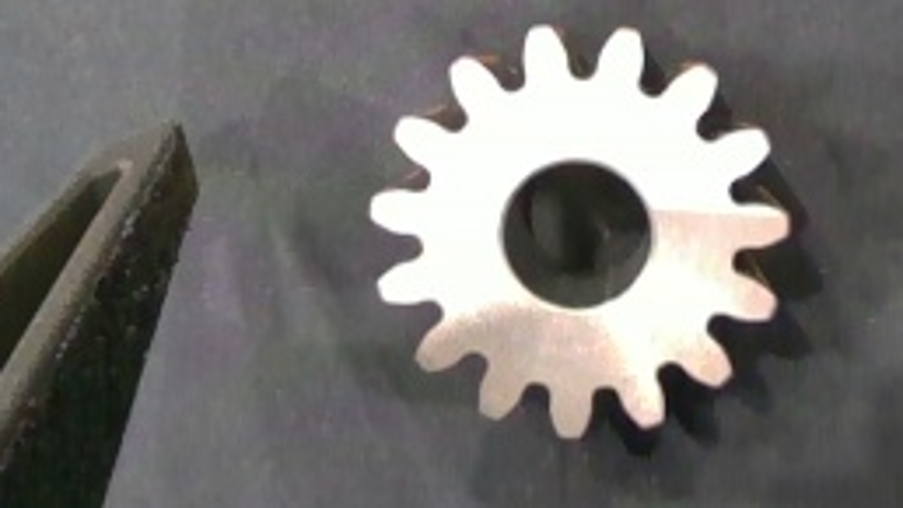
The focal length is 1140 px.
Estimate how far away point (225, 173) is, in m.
0.144
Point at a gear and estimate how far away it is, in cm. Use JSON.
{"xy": [565, 120], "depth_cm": 11.5}
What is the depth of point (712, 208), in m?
0.115
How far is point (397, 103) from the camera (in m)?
0.141
